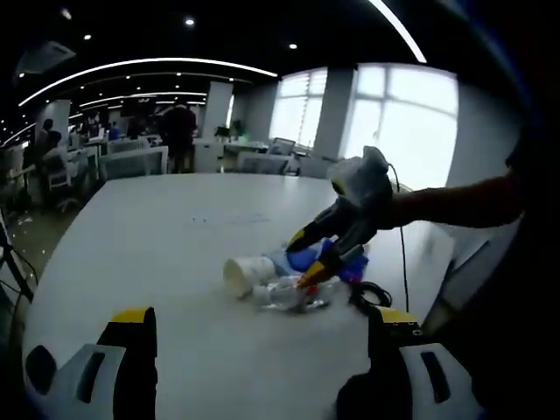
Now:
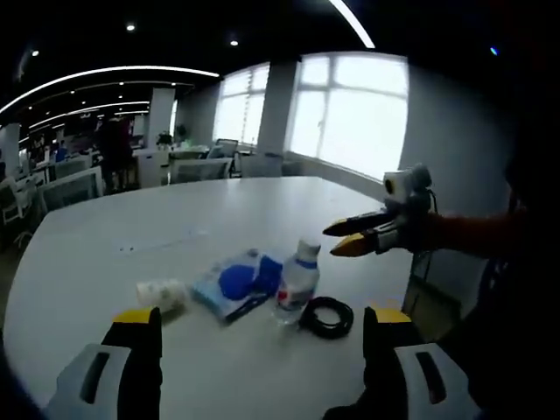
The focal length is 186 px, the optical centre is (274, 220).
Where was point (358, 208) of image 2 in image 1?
hidden
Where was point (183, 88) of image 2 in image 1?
[241, 85]
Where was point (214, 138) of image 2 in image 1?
[271, 136]
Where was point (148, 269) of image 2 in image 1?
[218, 237]
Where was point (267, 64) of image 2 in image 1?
[325, 69]
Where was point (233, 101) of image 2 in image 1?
[290, 102]
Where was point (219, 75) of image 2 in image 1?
[277, 75]
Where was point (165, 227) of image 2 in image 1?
[234, 206]
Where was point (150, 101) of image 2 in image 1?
[207, 93]
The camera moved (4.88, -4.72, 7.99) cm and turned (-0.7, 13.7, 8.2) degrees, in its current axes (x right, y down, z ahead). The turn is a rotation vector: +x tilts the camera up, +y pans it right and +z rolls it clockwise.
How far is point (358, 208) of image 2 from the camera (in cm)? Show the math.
Same point in image 1: hidden, so can't triangulate
Estimated depth: about 90.7 cm
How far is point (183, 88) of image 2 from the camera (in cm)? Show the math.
Same point in image 1: (241, 85)
Lens distortion: too large to triangulate
Estimated depth: about 396.8 cm
